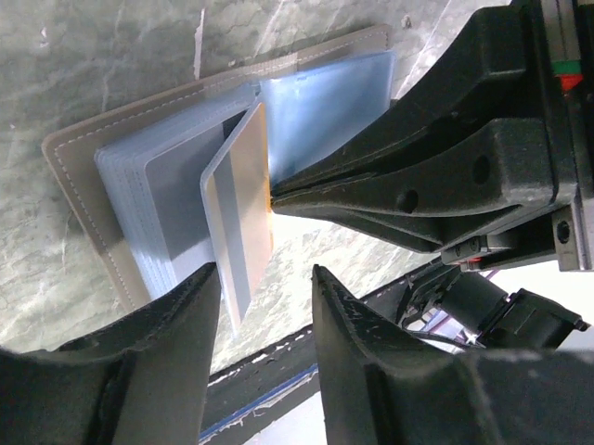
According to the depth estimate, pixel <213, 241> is 5 inches from the camera.
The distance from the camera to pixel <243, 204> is 6 inches.
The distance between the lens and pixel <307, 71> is 6 inches.
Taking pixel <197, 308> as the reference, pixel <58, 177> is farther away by 1 inch.
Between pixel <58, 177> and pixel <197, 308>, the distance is 3 inches.
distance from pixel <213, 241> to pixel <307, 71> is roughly 3 inches
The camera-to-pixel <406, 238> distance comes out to 7 inches.
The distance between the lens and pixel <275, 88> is 6 inches.
